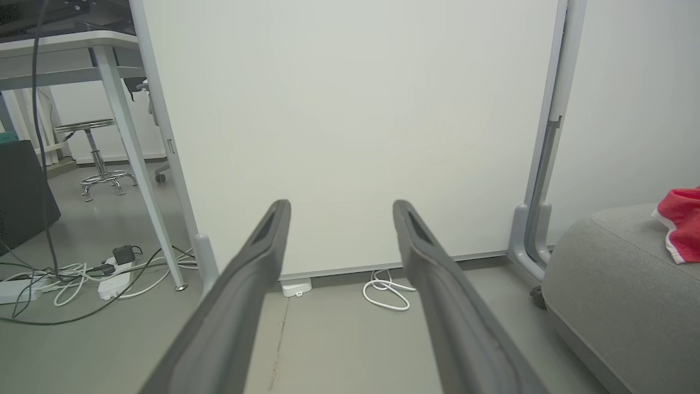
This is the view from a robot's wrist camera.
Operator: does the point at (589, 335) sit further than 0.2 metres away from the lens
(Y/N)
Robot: Y
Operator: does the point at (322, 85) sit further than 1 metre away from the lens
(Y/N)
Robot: N
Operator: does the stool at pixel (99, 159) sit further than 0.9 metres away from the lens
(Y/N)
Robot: Y
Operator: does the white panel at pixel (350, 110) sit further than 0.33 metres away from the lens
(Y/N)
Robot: Y
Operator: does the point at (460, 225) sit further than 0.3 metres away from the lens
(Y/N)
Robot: Y
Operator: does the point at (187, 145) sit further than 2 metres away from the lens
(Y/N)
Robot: N
